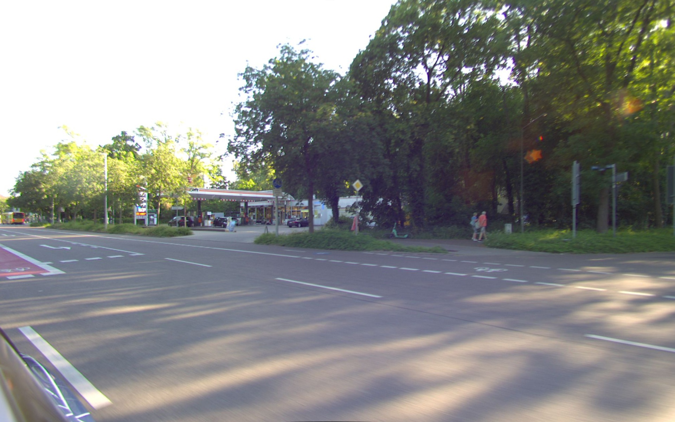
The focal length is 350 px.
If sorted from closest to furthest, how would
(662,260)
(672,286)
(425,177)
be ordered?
(672,286) < (662,260) < (425,177)

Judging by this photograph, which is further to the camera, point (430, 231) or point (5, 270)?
point (430, 231)

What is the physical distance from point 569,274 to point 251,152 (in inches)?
575

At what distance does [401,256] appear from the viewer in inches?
520

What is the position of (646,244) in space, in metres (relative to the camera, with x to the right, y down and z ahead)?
(14.95, 1.61, 16.70)

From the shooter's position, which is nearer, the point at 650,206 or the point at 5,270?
the point at 5,270

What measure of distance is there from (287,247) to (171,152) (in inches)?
837

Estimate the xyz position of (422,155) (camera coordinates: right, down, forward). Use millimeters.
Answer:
(5882, -3460, 22870)

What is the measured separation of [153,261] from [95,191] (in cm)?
3743

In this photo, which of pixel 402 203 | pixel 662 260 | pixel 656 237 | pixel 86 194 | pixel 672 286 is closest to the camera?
pixel 672 286

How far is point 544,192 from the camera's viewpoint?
25.5 meters

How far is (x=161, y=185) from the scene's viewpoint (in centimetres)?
2907

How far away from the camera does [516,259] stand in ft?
41.0

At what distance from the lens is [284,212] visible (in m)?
70.7

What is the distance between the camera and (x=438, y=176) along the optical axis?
33.3 meters

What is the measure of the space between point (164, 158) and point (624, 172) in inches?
1238

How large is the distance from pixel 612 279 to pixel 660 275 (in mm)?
1781

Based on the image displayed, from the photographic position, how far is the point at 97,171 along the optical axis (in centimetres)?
4223

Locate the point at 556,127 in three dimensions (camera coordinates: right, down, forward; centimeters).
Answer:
(1483, -526, 2318)

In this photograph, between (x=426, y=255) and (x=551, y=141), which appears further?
(x=551, y=141)

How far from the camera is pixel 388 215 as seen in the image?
2644cm

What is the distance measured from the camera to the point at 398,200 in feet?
92.6

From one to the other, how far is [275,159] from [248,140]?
3.42 meters
